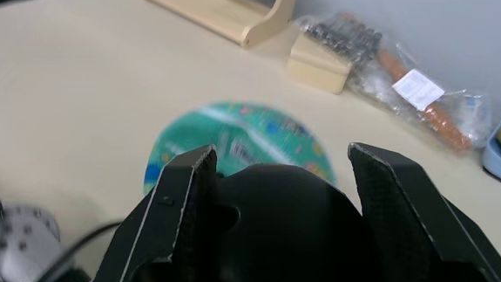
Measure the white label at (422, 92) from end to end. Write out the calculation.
Physical size ≈ 6.0 cm
Opposite edges: (403, 77), (433, 101)
Size in the image = sqrt((433 - 403)^2 + (101 - 77)^2) = 38 px
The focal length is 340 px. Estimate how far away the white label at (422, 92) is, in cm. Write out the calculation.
Depth = focal length * physical size / size in the image = 340 * 6.0 / 38 = 53.7 cm
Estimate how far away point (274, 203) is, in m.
0.077
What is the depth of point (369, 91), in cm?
57.2
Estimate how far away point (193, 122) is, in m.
0.303
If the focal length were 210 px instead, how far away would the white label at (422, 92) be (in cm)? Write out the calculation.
Depth = focal length * physical size / size in the image = 210 * 6.0 / 38 = 33.2 cm
